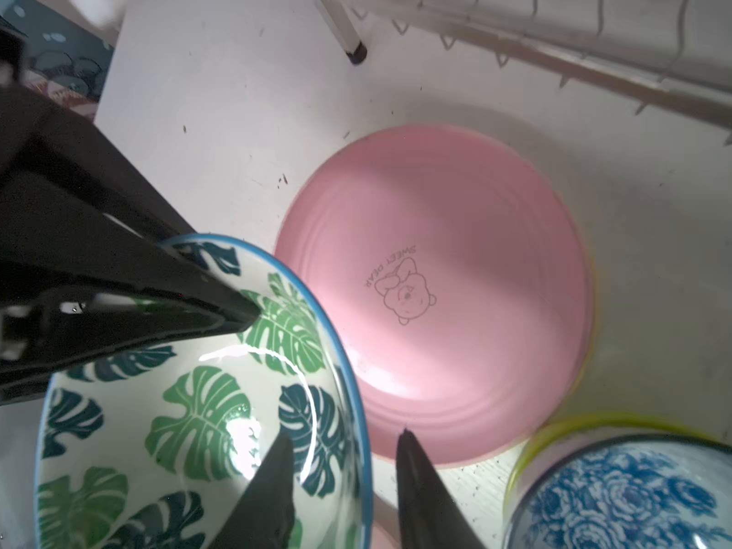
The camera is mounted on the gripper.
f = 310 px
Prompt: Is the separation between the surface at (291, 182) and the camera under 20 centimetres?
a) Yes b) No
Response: b

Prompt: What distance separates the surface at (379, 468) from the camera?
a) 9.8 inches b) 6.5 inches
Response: a

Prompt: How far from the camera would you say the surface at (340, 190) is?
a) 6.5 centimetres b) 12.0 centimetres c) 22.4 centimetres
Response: c

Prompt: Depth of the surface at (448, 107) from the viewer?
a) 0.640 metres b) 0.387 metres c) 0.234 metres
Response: c

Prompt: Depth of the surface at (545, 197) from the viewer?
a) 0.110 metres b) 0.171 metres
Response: b

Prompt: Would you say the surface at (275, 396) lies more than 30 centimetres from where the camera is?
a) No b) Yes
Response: a

